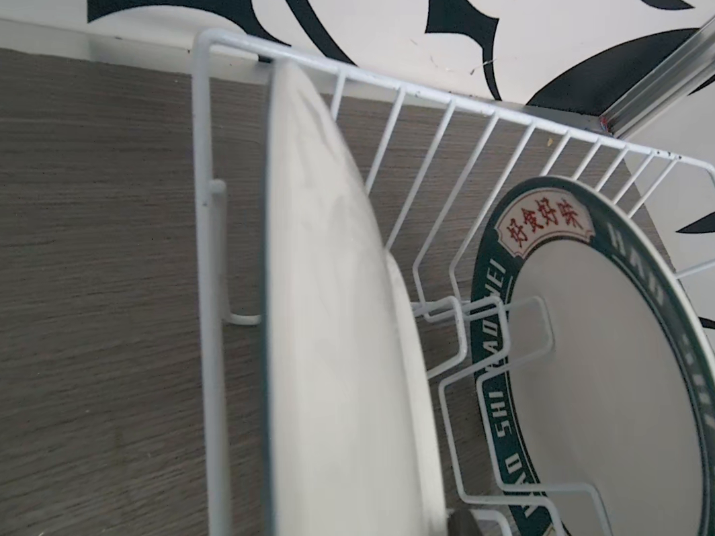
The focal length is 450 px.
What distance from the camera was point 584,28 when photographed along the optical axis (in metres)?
0.392

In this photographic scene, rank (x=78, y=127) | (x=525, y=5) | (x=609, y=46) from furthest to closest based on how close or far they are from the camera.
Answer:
1. (x=609, y=46)
2. (x=525, y=5)
3. (x=78, y=127)

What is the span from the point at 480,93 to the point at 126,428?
1.280ft

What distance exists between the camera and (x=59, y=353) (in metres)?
0.209

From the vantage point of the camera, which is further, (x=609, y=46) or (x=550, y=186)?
(x=609, y=46)

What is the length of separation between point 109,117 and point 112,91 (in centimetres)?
1.7

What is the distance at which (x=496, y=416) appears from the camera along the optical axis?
243 mm

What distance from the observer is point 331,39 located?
33.9cm

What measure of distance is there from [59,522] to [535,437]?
0.201 metres

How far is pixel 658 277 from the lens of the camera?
12.3 cm

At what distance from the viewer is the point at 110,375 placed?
0.212 metres

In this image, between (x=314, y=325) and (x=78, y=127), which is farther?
(x=78, y=127)

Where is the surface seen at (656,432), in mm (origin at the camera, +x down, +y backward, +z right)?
(51, -136, 99)

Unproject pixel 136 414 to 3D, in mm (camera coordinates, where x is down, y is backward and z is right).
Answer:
(59, -209, -93)

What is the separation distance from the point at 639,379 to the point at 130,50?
315 millimetres

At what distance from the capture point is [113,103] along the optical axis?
26.6 cm

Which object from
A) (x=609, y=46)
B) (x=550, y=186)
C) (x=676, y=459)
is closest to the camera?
(x=676, y=459)

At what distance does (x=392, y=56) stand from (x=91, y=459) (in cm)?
31.8

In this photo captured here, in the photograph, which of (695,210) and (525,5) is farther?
(695,210)

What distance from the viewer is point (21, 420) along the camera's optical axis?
0.196 metres

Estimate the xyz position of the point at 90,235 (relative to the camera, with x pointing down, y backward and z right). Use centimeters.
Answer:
(-1.4, -23.3, -12.3)

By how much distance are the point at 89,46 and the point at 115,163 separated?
0.079 m

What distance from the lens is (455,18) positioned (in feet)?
1.146
